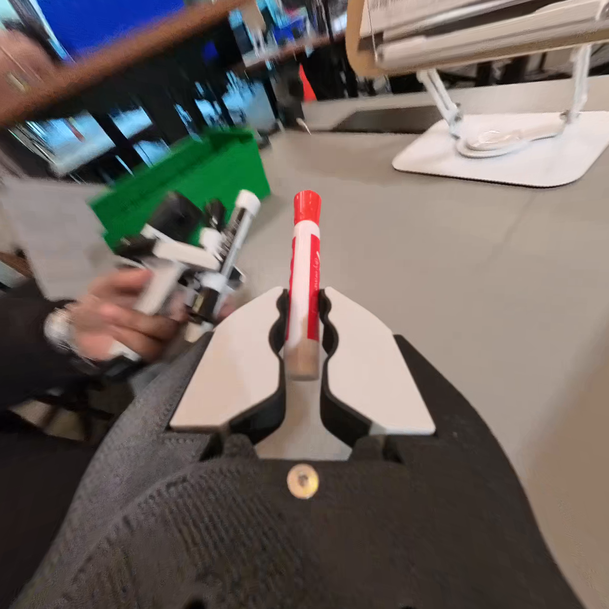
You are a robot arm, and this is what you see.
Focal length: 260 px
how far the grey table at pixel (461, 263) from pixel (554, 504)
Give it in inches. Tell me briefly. Close to 7.4in.
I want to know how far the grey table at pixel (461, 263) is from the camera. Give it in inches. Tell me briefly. That's 10.0in.
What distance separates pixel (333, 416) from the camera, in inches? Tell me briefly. Looks like 2.9in.
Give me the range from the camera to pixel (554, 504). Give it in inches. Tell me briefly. Maybe 5.4in.
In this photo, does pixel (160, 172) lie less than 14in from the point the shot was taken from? no
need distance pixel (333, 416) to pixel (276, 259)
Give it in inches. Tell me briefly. 12.0in or so.
